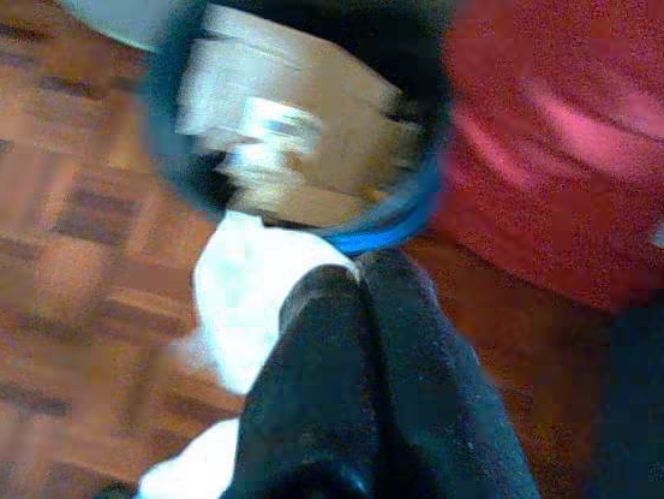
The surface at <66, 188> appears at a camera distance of 31.5 inches.
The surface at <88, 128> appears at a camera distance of 32.3 inches.
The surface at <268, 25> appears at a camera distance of 20.9 inches.
